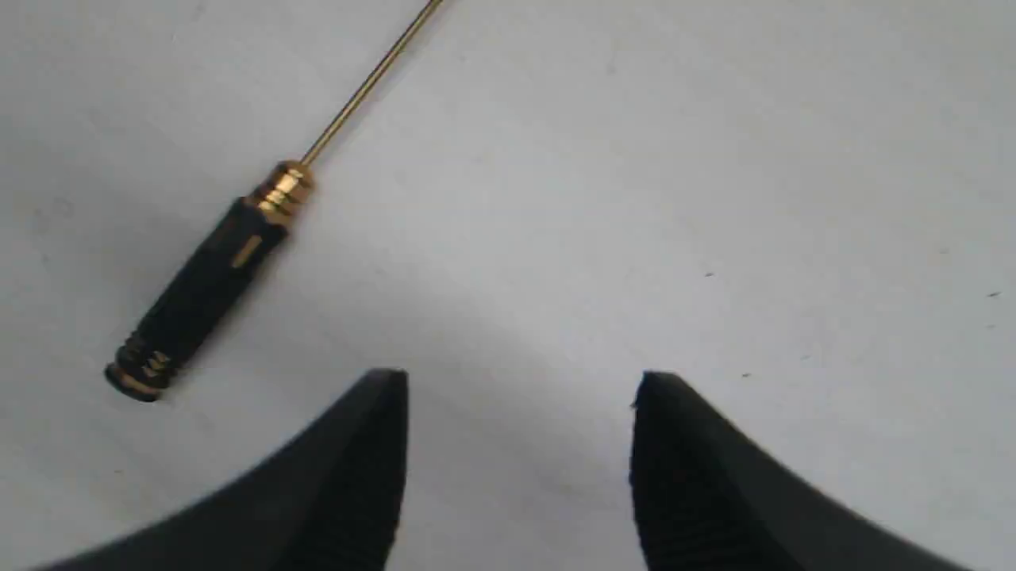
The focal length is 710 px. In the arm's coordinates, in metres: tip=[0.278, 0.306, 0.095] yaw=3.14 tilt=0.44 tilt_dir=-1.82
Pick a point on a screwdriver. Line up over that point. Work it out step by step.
Screwdriver: pixel (209, 284)
Going straight down, the gripper lands at: (474, 360)
Gap right in the picture ~ -0.084 m
Gap up in the picture ~ 0.024 m
Picture right, in the arm's axes = (cos(yaw), sin(yaw)) = (cos(3.14), sin(3.14)) = (-1.000, 0.002)
Picture up, in the arm's axes = (-sin(yaw), cos(yaw)) = (-0.002, -1.000)
Move = gap right * picture right + gap up * picture up = -0.084 * (-1.000, 0.002) + 0.024 * (-0.002, -1.000) = (0.084, -0.024) m
New position = tip + move = (0.278, 0.306) + (0.084, -0.024) = (0.362, 0.282) m
Length of the move = sqrt(0.084**2 + (-0.024)**2) = 0.087 m
Lined up before the move (within 0.02 m)? 0.087 >= 0.02, so no
